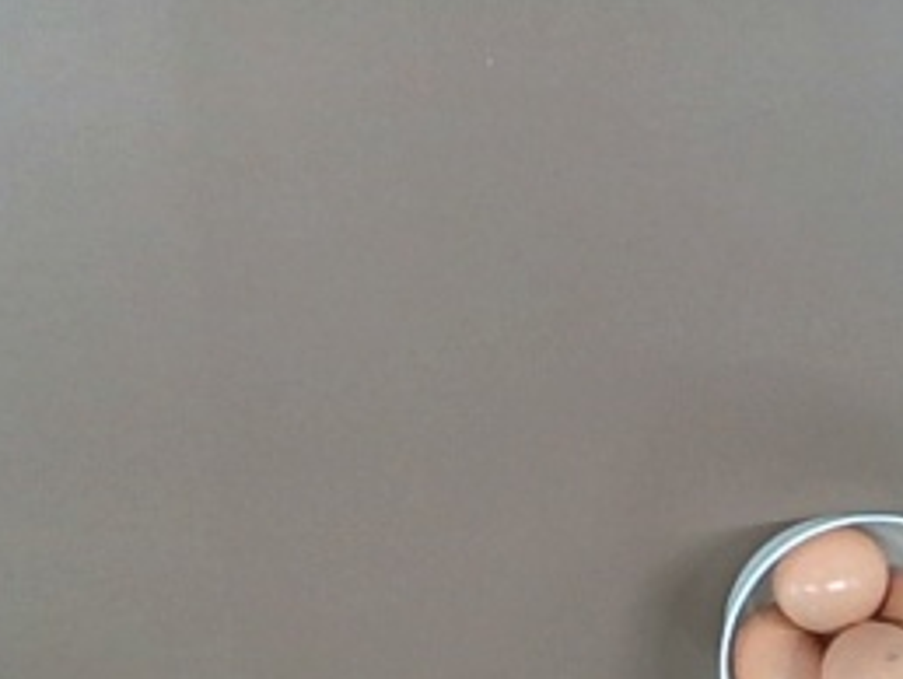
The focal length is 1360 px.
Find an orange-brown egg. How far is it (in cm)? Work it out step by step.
Position in the image: (827, 582)
Opposite edges: (779, 602), (883, 560)
Size in pixels = √((883 - 779)² + (602 - 560)²) = 112 px
Physical size ≈ 4.4 cm
Distance from the camera = focal length · physical size / size in pixels = 1360 · 4.4 / 112 = 53.4 cm
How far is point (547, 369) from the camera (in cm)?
56.1
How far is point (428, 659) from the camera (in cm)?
57.6
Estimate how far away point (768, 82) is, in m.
0.55
